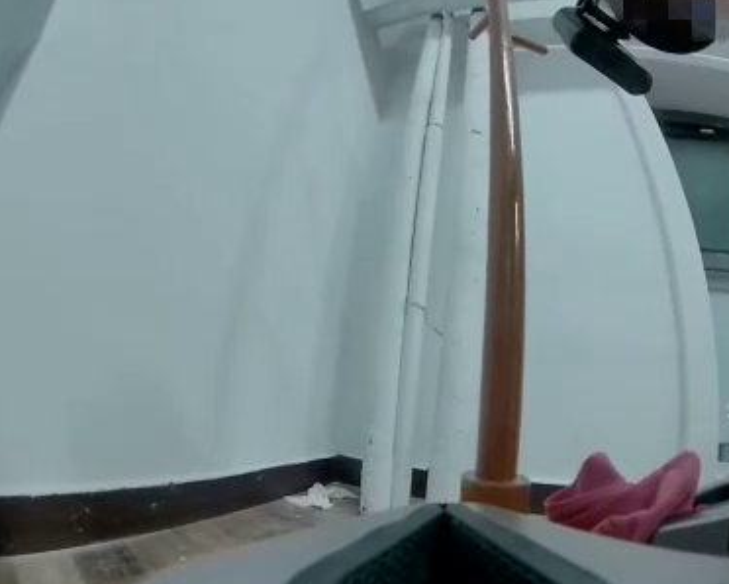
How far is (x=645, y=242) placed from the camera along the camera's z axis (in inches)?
24.25

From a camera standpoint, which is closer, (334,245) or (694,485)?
(694,485)

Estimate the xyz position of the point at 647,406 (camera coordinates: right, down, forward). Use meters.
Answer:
(0.693, 0.255, 0.476)

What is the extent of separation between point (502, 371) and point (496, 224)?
0.126m

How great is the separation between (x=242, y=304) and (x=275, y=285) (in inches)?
4.63

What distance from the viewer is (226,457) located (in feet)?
1.978

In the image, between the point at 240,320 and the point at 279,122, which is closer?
the point at 240,320

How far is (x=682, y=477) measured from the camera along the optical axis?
8.6 centimetres

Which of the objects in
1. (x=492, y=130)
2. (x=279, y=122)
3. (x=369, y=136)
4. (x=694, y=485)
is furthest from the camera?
(x=369, y=136)

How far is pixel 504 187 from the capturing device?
0.247m

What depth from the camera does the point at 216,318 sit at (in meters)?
0.652

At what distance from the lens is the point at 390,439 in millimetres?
595

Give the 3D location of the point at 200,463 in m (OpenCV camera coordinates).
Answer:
(-0.370, 0.340, 0.551)

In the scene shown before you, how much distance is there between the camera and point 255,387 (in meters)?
0.711

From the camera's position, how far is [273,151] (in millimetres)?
832

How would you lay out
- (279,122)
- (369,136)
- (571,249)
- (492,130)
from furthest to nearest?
(369,136), (279,122), (571,249), (492,130)

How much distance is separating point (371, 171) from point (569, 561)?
4.246 feet

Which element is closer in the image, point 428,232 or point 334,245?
point 428,232

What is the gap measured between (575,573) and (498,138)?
0.332 meters

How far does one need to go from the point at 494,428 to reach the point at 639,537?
0.399 ft

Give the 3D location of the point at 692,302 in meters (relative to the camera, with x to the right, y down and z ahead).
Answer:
(0.834, -0.027, 0.480)

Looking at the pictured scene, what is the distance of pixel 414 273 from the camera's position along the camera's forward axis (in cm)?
71.7

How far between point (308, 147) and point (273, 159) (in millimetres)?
169
